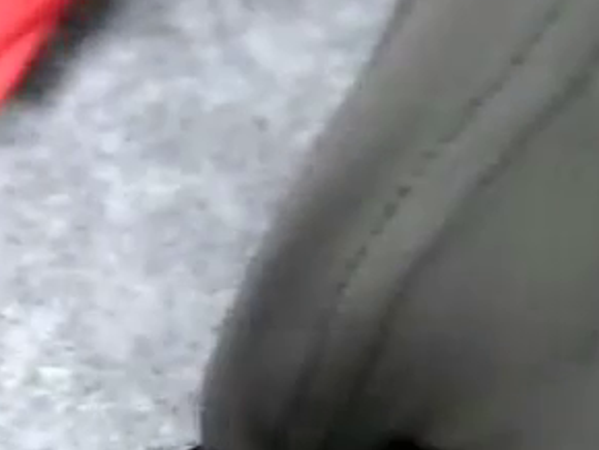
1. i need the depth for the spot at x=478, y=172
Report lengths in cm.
~10.0 cm.
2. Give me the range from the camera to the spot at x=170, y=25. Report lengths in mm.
~94 mm.
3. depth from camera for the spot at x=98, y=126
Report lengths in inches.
~3.9 in.
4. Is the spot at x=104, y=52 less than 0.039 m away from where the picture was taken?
Nope.
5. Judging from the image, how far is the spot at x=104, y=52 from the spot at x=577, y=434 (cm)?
~7.3 cm.
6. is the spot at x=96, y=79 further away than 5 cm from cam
Yep.
